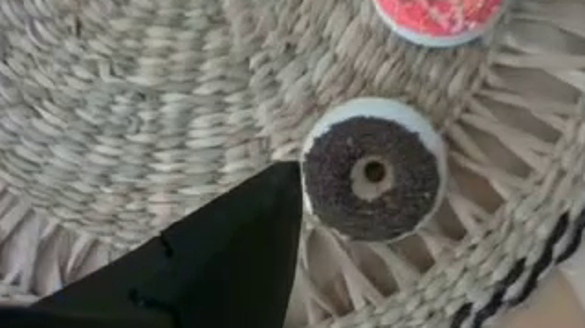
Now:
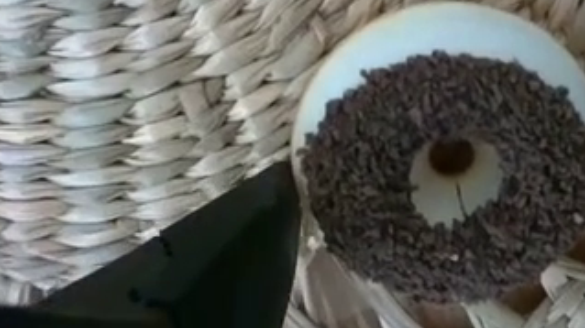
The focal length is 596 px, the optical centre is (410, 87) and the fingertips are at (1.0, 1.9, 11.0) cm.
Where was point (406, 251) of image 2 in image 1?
[347, 209]
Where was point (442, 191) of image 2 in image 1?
[370, 188]
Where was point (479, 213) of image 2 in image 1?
[383, 194]
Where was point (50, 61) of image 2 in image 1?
[187, 129]
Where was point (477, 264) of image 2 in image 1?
[380, 216]
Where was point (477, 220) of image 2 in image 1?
[382, 197]
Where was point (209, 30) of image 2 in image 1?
[264, 114]
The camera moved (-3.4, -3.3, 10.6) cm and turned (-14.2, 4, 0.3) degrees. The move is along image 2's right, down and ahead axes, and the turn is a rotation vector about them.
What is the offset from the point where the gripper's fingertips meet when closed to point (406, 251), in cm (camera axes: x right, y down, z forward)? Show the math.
Match in image 1: (347, 209)
Lens distortion: small
Without the rotation = (347, 209) rotated by (14.2, -4, -0.3) degrees = (306, 60)
Disparity in y = 60 − 251 = -191 px
Pixels from centre = 60 − 87 = -27 px
Depth = (focal length × move down − pixels from centre × move ahead) / disparity = (596 × (-3.3) − (-27) × 10.6) / (-191) = (-1966.8 − (-286.2)) / (-191) = -1680.6 / (-191) = 8.8 cm
Right of the camera = (x − centre x) × depth / focal length = (406 − 410) × 8.8 / 596 = -0.1 cm
Down from the camera = (y − centre y) × depth / focal length = (251 − 87) × 8.8 / 596 = 2.4 cm
Offset = (right, down, depth) − fingertips = (-0.1, 2.4, 8.8) − (1.0, 1.9, 11.0) = (-1.1, 0.5, -2.2) cm
Is that point where the fingertips would close? yes
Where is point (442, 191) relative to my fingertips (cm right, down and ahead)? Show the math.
Match in image 1: (370, 188)
Lens distortion: small
Without the rotation = (370, 188) rotated by (14.2, -4, -0.3) degrees = (329, 40)
Disparity in y = 40 − 191 = -151 px
Pixels from centre = 40 − 87 = -47 px
Depth = (focal length × move down − pixels from centre × move ahead) / disparity = (596 × (-3.3) − (-47) × 10.6) / (-151) = (-1966.8 − (-498.2)) / (-151) = -1468.6 / (-151) = 9.7 cm
Right of the camera = (x − centre x) × depth / focal length = (442 − 410) × 9.7 / 596 = 0.5 cm
Down from the camera = (y − centre y) × depth / focal length = (191 − 87) × 9.7 / 596 = 1.7 cm
Offset = (right, down, depth) − fingertips = (0.5, 1.7, 9.7) − (1.0, 1.9, 11.0) = (-0.5, -0.2, -1.3) cm
Is that point where the fingertips would close? yes
